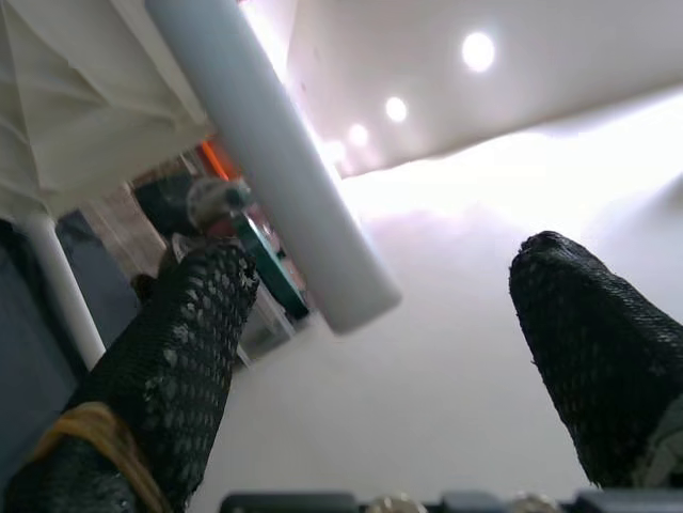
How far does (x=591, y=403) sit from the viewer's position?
6.9 centimetres

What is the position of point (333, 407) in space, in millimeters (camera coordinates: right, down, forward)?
(-18, 274, 758)

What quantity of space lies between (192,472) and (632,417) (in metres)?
0.07

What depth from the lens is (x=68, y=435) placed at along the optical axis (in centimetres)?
6.1

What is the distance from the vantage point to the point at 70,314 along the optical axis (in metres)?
0.63

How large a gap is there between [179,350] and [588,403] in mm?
65

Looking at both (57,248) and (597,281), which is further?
(57,248)

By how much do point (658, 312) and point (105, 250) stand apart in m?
0.96

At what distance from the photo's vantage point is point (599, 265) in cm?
7.9

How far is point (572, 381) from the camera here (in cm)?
7.4

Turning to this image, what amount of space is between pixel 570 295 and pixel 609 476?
0.094 ft

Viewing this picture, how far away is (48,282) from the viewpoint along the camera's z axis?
63.3 centimetres

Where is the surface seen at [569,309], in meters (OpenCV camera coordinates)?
(0.040, 0.010, 0.076)

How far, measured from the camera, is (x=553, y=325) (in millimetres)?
80

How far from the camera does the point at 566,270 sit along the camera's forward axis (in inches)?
3.11

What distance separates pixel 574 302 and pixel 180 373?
0.07 meters

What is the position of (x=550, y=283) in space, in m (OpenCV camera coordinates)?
(0.039, 0.006, 0.082)

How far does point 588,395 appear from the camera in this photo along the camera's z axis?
69mm

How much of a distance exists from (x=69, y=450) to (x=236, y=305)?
36mm

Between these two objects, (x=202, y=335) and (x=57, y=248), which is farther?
(x=57, y=248)
